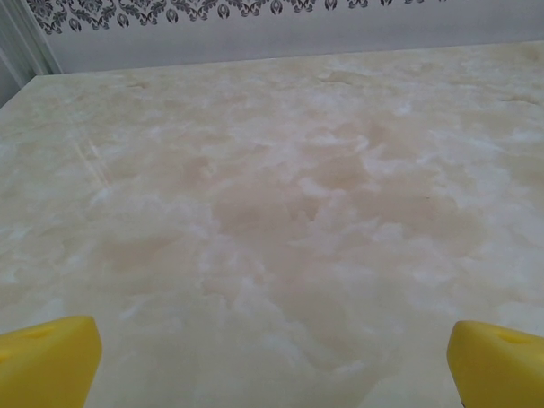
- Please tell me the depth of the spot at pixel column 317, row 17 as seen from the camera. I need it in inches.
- approximately 15.4in
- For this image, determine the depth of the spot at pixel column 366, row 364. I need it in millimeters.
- approximately 162mm
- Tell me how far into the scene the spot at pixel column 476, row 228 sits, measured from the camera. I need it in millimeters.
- approximately 209mm
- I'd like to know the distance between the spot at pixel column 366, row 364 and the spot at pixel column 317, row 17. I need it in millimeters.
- approximately 363mm
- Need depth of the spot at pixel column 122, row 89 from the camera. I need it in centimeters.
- approximately 37.8cm
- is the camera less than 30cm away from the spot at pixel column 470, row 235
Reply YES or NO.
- YES
